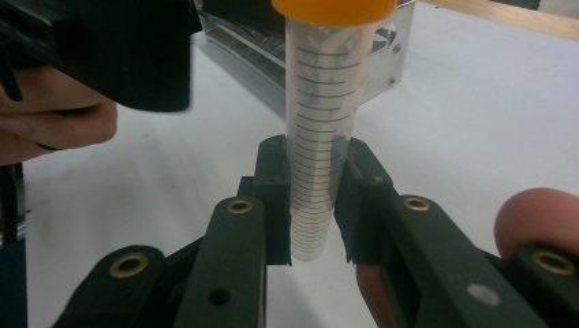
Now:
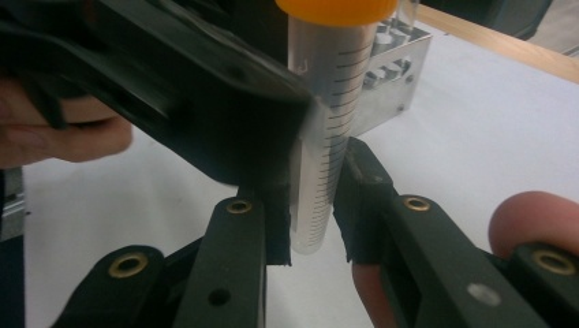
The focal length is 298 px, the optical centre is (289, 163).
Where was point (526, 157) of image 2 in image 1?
[524, 117]
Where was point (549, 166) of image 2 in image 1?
[549, 123]
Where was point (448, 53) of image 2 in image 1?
[439, 25]
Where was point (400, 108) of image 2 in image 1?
[391, 81]
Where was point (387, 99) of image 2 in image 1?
[375, 71]
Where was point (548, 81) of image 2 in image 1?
[545, 41]
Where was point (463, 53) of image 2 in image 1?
[455, 24]
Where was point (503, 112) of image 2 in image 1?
[498, 76]
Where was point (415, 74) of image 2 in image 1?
[403, 44]
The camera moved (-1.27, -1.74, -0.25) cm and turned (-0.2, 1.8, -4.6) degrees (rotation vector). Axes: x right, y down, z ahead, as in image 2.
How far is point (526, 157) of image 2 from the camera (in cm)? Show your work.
Match in image 1: (524, 117)
Lens distortion: small
Corrected for the turn = (524, 117) rotated by (0.2, -1.8, 4.6) degrees = (512, 135)
Shift in y = 135 - 157 = -22 px
Pixels from centre = 135 - 163 = -28 px
Depth = (focal length * move down - pixels from centre * move ahead) / shift = (298 * (-1.74) - (-28) * (-0.25)) / (-22) = (-518.52 - 7) / (-22) = -525.52 / (-22) = 23.9 cm
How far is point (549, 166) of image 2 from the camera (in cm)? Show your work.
Match in image 1: (549, 123)
Lens distortion: small
Corrected for the turn = (549, 123) rotated by (0.2, -1.8, 4.6) degrees = (535, 143)
Shift in y = 143 - 166 = -23 px
Pixels from centre = 143 - 163 = -20 px
Depth = (focal length * move down - pixels from centre * move ahead) / shift = (298 * (-1.74) - (-20) * (-0.25)) / (-23) = (-518.52 - 5) / (-23) = -523.52 / (-23) = 22.8 cm
